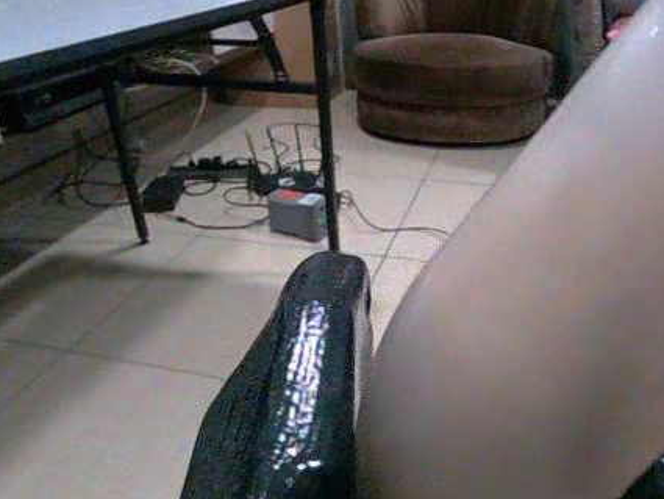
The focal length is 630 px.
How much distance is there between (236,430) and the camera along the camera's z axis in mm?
63

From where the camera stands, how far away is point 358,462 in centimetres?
6.5

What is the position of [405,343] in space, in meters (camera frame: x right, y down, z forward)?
(0.007, 0.009, 0.063)

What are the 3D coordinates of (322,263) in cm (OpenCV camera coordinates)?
(-0.1, 0.2, 10.4)

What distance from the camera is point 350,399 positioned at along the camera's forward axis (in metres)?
0.065

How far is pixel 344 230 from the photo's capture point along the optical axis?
5.317 ft

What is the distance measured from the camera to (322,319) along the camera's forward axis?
0.241 feet

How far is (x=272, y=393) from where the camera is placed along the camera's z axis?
0.063 metres

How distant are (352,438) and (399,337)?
0.011m

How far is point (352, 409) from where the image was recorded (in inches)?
2.56

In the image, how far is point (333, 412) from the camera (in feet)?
0.201

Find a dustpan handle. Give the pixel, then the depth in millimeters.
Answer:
(621, 227), 55 millimeters

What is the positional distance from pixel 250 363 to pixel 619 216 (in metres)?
0.042
